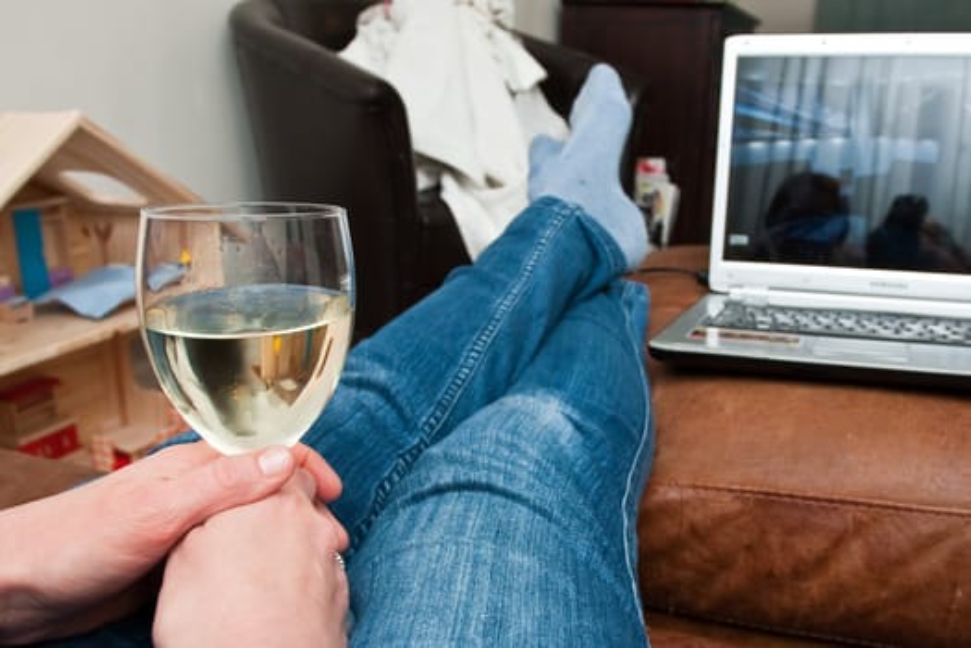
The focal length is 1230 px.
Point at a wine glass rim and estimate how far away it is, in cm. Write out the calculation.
Pixel: (243, 210)
Opposite edges: (141, 211), (344, 210)
Apparent size = sqrt((344 - 141)**2 + (211 - 210)**2) = 203 px
Real size ~ 7.0 cm
Distance from the camera = focal length * real size / apparent size = 1230 * 7.0 / 203 = 42.4 cm
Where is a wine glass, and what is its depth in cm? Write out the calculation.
Pixel: (246, 315)
Opposite edges: (233, 204), (259, 447)
Apparent size = sqrt((259 - 233)**2 + (447 - 204)**2) = 244 px
Real size ~ 8.1 cm
Distance from the camera = focal length * real size / apparent size = 1230 * 8.1 / 244 = 40.8 cm
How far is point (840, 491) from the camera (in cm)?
54.4
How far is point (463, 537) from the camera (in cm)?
46.3
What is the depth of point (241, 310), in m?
0.405
